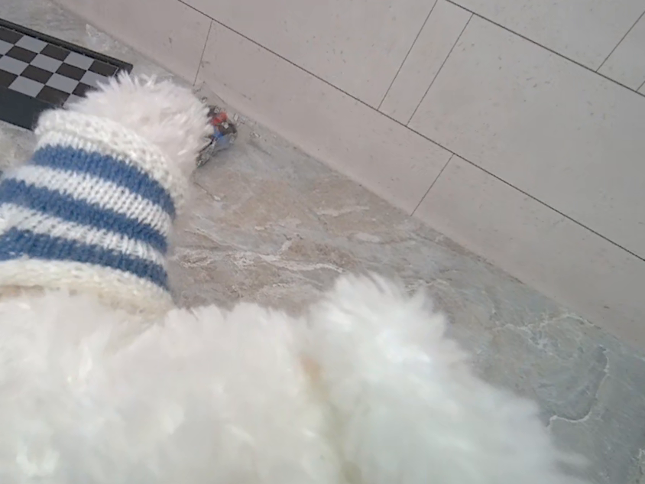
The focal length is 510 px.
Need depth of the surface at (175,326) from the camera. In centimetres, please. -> It's roughly 11.0 cm from the lens.
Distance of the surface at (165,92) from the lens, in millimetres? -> Roughly 166 mm from the viewpoint.
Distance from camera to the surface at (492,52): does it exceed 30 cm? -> Yes.
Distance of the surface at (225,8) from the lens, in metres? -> Roughly 0.658 m.
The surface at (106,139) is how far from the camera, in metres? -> I'd estimate 0.142 m.
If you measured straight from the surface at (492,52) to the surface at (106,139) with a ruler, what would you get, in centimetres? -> ~53.0 cm
